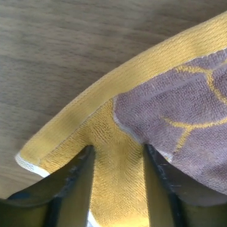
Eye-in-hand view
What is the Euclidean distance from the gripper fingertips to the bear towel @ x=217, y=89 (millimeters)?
70 mm
